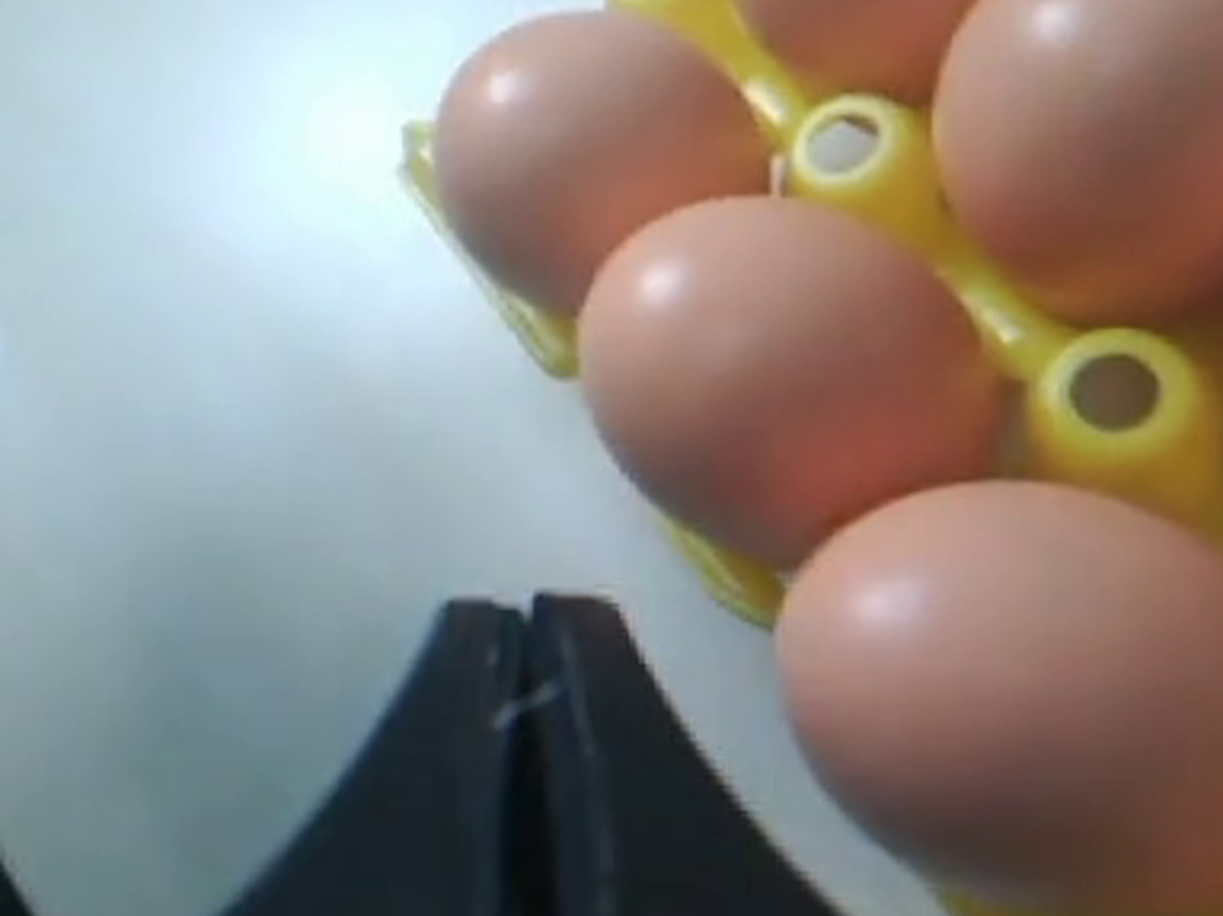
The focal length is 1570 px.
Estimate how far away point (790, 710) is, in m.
0.157
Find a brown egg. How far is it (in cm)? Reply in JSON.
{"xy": [1042, 690], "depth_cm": 14.1}
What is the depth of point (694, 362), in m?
0.170
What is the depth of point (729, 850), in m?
0.082
